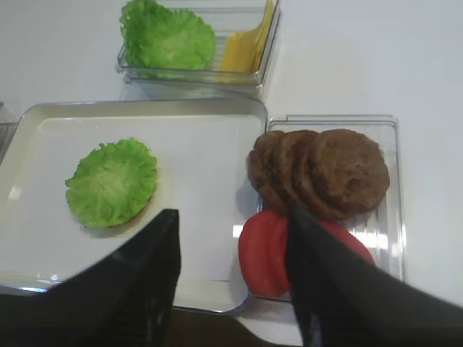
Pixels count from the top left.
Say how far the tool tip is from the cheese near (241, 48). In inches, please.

14.9

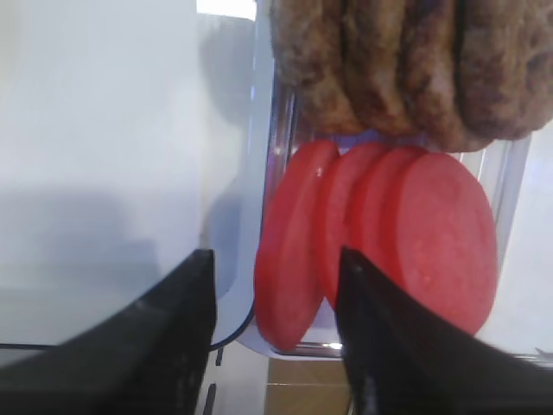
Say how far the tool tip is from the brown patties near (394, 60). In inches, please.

3.2

